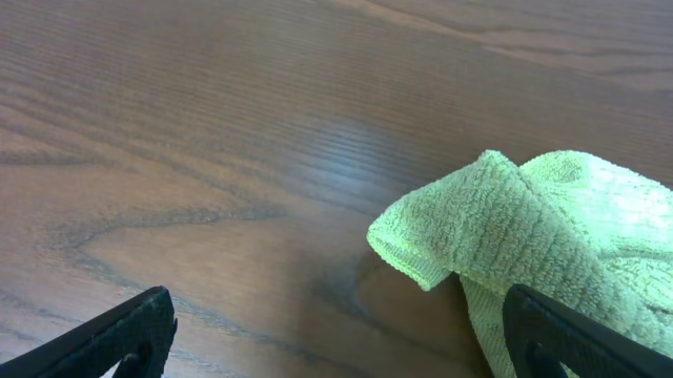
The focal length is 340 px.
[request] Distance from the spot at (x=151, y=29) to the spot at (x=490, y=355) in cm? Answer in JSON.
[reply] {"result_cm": 29.3}
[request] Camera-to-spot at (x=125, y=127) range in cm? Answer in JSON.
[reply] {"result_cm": 20.6}
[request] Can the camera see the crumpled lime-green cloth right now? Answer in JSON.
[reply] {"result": true}
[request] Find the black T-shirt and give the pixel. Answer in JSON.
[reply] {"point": null}
